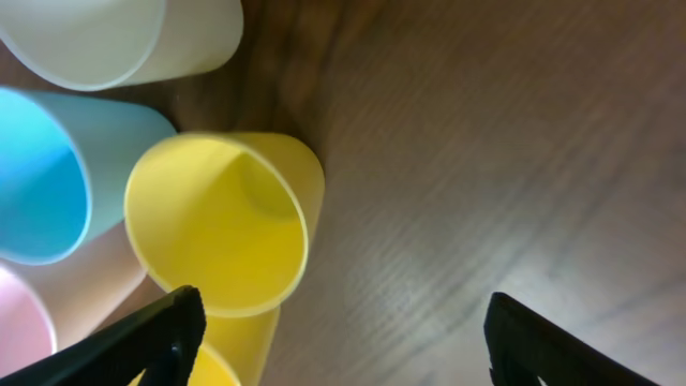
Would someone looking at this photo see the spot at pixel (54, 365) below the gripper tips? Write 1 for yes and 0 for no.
1
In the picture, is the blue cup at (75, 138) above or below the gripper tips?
above
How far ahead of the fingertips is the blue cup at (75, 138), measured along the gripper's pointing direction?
64 mm
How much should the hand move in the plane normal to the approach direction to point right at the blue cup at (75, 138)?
left 108 mm, then up 32 mm
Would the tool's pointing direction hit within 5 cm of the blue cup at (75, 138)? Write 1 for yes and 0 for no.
0
